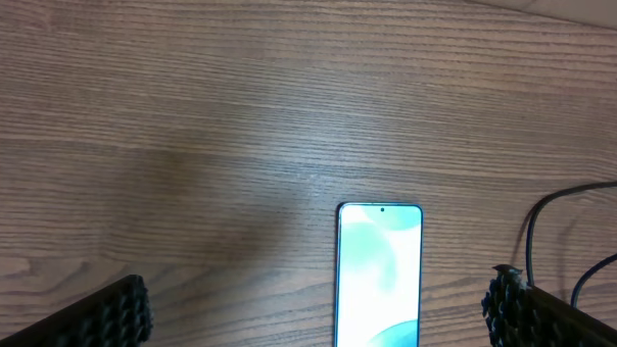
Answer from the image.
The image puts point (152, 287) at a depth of 10.2 in.
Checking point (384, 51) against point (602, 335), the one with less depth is point (602, 335).
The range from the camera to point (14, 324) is 9.5 in.
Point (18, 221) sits 9.5 in from the camera.
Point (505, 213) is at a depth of 12.2 in.
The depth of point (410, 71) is 11.6 in.
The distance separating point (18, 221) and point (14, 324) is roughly 3.0 in.
